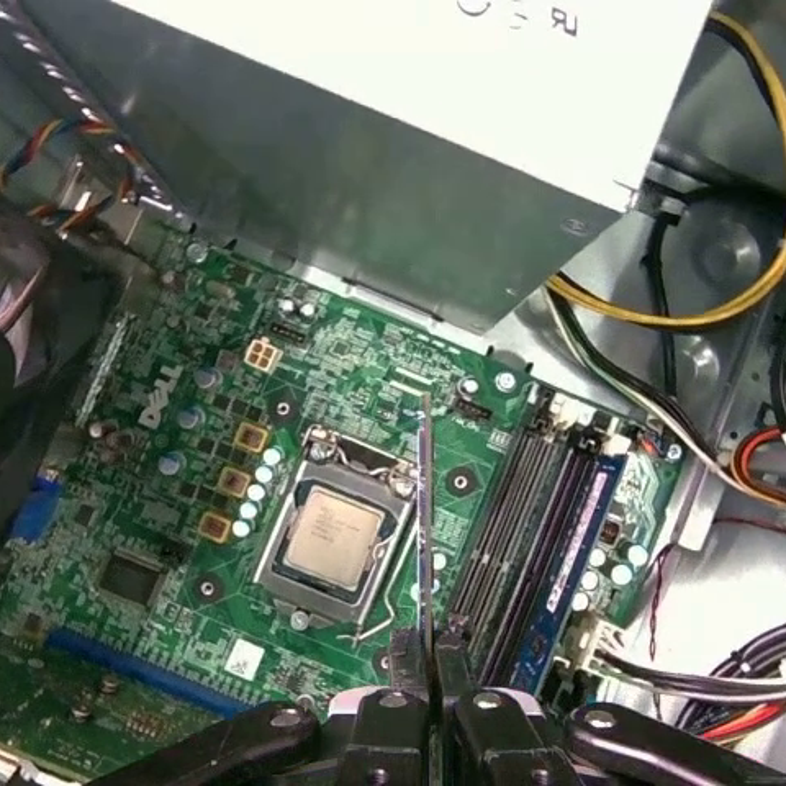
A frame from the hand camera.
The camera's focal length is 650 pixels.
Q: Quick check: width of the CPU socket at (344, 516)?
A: 4.5 centimeters
